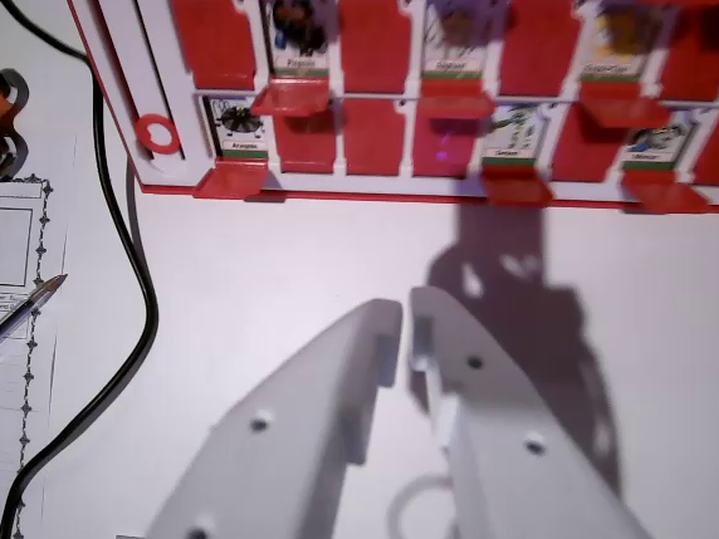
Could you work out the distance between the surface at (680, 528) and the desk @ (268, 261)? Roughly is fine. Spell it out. two hundred thirty-six millimetres
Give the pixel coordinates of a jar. not in view
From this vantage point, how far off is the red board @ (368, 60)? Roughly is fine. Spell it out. one hundred seventy-five millimetres
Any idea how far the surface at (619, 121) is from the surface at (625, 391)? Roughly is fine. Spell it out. one hundred twenty-nine millimetres
